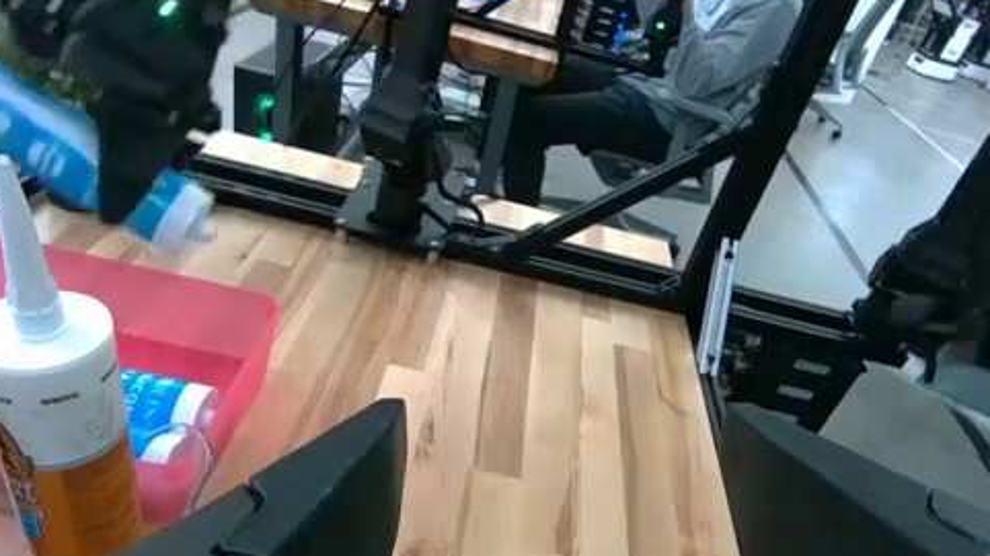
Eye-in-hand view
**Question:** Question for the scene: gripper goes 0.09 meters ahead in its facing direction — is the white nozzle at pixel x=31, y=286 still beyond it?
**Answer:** Yes

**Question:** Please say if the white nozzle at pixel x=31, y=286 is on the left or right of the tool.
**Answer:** left

